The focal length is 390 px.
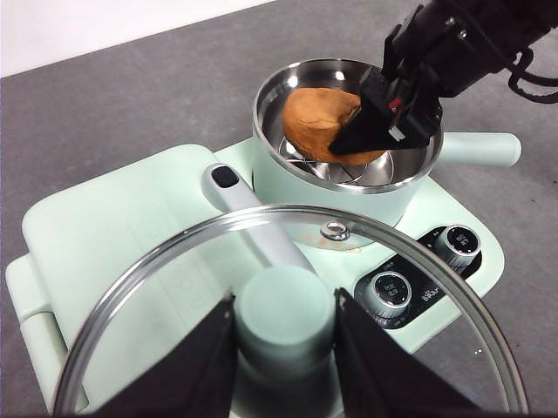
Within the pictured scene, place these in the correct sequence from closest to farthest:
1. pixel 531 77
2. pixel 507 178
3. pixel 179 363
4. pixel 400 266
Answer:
1. pixel 179 363
2. pixel 531 77
3. pixel 400 266
4. pixel 507 178

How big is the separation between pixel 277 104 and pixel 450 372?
0.922 ft

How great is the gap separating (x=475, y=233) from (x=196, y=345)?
0.320m

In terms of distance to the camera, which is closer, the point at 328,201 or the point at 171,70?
the point at 328,201

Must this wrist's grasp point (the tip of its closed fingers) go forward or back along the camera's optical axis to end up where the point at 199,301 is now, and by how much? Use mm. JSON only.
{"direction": "forward", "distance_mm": 156}

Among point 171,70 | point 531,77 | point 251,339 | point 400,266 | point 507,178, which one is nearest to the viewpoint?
point 251,339

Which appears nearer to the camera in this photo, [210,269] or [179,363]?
[179,363]

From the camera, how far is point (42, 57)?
0.551m

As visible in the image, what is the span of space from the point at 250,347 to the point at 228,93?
49.0 centimetres

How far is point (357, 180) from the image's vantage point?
1.166 ft

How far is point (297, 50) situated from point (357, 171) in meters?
0.348

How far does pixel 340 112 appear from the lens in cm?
33.3

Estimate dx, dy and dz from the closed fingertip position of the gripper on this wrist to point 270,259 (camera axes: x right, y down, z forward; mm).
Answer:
(-11, 3, 140)

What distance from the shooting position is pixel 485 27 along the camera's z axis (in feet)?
0.793

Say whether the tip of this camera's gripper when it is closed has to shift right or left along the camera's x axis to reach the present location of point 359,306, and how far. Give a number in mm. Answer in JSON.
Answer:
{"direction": "right", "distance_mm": 19}

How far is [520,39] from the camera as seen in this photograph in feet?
0.784

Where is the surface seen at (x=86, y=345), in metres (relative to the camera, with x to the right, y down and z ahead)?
(-0.073, 0.050, 0.146)

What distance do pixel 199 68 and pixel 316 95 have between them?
0.962ft

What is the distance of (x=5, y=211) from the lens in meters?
0.416

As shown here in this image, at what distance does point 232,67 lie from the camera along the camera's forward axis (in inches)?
22.94

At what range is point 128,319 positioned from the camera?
0.269 meters

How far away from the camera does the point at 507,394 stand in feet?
0.430

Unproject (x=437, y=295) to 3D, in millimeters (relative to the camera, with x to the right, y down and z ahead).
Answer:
(126, 72, 329)

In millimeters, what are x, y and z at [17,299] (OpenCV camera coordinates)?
(-190, 64, 281)

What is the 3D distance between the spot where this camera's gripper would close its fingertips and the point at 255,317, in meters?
0.019

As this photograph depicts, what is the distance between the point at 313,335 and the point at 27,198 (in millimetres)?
432

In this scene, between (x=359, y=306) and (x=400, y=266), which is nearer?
(x=359, y=306)
